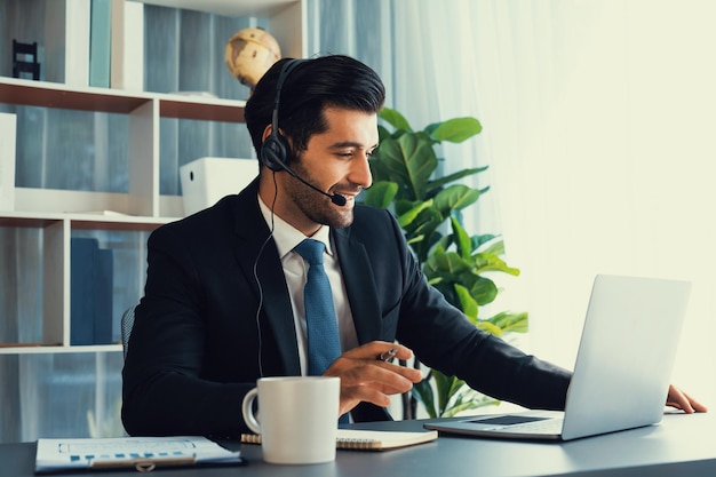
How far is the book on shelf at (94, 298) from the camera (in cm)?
265.0
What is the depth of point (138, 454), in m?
0.939
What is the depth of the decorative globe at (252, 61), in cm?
285.7
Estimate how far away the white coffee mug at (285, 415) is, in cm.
92.6
